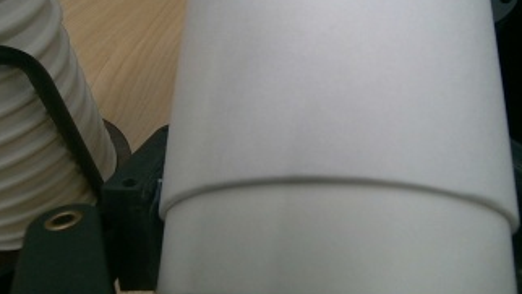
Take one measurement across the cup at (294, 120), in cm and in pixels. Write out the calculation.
Actual span ≈ 6.4 cm
Opposite edges: (171, 120), (506, 120)
Span in the image = 506 - 171 = 335 px
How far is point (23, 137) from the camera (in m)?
0.137
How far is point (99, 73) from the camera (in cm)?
28.1
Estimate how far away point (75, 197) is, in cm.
17.8
